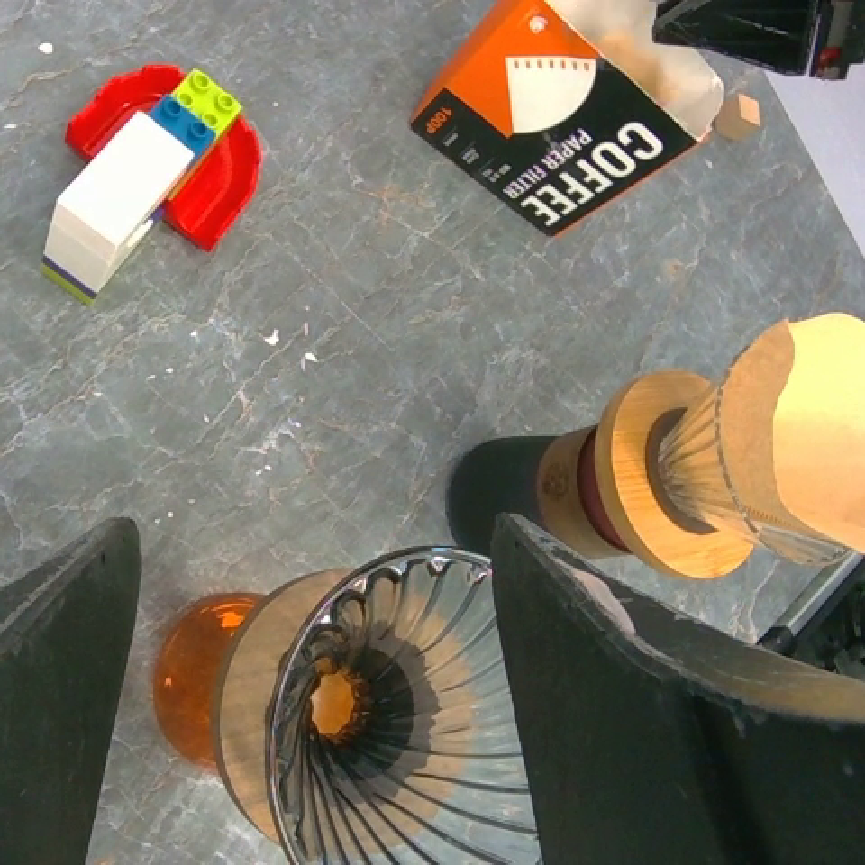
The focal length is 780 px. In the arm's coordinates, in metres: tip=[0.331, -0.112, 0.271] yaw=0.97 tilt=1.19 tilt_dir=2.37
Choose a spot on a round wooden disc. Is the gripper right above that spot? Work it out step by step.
Round wooden disc: pixel (274, 620)
Going straight down, the gripper lands at: (110, 605)
Gap right in the picture ≈ 0.034 m
Gap up in the picture ≈ -0.012 m
Picture right, in the arm's axes = (cos(yaw), sin(yaw)) = (cos(0.97), sin(0.97)) = (0.565, 0.825)
Picture up, in the arm's axes = (-sin(yaw), cos(yaw)) = (-0.825, 0.565)
Move = gap right × picture right + gap up × picture up = 0.034 × (0.565, 0.825) + (-0.012) × (-0.825, 0.565) = (0.029, 0.021) m
New position = tip + move = (0.331, -0.112) + (0.029, 0.021) = (0.360, -0.091) m
Distance to move = √(0.029² + 0.021²) = 0.036 m
Lined up (within 0.02 m)? 0.036 ≥ 0.02, so no
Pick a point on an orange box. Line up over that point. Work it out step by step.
Orange box: pixel (536, 112)
Going straight down, the gripper lands at: (110, 605)
Gap right in the picture ≈ 0.226 m
Gap up in the picture ≈ 0.297 m
Picture right, in the arm's axes = (cos(yaw), sin(yaw)) = (cos(0.97), sin(0.97)) = (0.565, 0.825)
Picture up, in the arm's axes = (-sin(yaw), cos(yaw)) = (-0.825, 0.565)
Move = gap right × picture right + gap up × picture up = 0.226 × (0.565, 0.825) + 0.297 × (-0.825, 0.565) = (-0.117, 0.354) m
New position = tip + move = (0.331, -0.112) + (-0.117, 0.354) = (0.214, 0.242) m
Distance to move = √((-0.117)² + 0.354²) = 0.373 m
Lined up before the move (within 0.02 m)? 0.373 ≥ 0.02, so no
